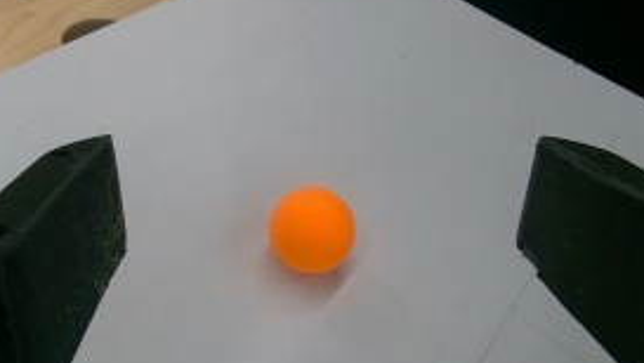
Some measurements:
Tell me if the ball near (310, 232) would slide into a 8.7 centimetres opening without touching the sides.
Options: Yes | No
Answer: Yes
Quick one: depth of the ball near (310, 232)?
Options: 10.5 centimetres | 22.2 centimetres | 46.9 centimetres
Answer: 22.2 centimetres
